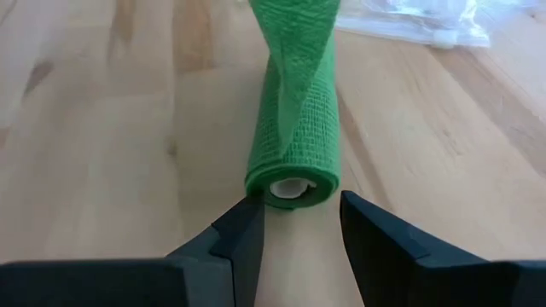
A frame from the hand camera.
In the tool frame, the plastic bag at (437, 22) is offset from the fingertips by 4.3 inches right, 3.0 inches up and 5.2 inches forward.
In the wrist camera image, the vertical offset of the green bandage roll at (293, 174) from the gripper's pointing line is 0.6 inches up.
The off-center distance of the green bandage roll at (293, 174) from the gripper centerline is 0.2 inches left.
